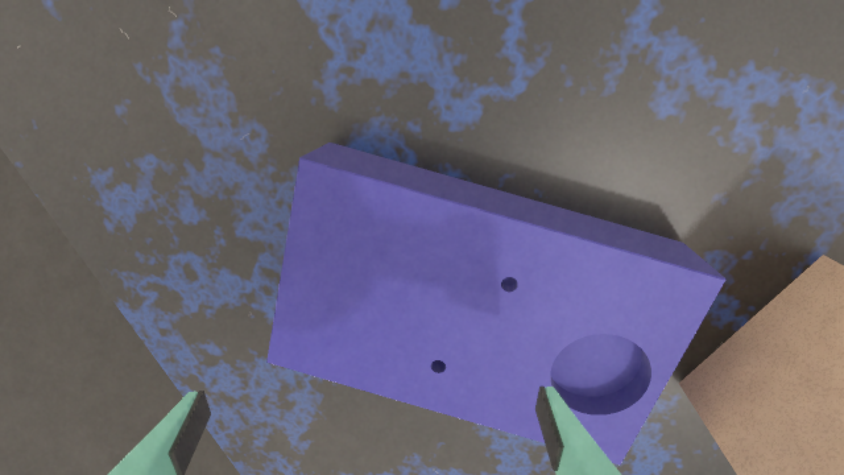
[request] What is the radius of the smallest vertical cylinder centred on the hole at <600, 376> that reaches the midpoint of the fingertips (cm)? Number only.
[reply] 7.9
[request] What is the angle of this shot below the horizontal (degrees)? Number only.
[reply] 69
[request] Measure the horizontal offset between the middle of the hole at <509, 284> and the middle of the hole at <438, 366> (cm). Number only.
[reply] 4.5
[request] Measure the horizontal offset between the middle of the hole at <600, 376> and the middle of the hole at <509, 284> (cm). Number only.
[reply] 5.1
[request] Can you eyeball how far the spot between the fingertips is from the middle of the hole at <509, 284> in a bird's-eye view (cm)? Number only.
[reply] 4.6
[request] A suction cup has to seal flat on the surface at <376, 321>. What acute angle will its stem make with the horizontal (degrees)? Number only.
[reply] 90
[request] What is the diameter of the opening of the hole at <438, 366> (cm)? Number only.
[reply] 0.6
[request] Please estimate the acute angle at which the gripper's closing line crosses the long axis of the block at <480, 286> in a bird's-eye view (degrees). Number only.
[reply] 14
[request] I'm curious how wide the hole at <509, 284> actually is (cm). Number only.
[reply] 0.6
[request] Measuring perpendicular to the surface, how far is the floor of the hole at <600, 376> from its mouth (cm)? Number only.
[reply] 1.1
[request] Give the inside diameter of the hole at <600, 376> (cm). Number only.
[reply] 3.7
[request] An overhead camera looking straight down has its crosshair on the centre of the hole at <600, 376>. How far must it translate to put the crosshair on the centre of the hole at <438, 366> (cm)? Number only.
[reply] 6.1
